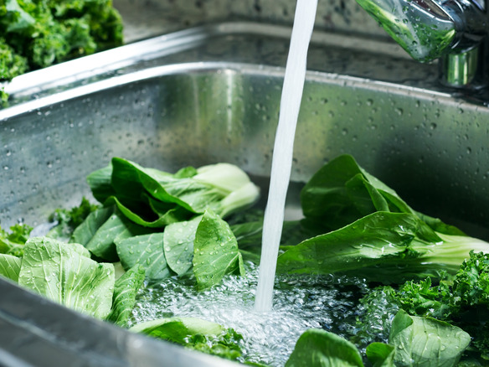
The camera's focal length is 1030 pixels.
Q1. the depth at the green leafy vegetable at <372, 231>?
A1. 753 millimeters

Q2. the depth at pixel <166, 79>?
A2. 970 millimeters

Q3. the depth at the lettuce leaf at <67, 276>?
A3. 735 millimeters

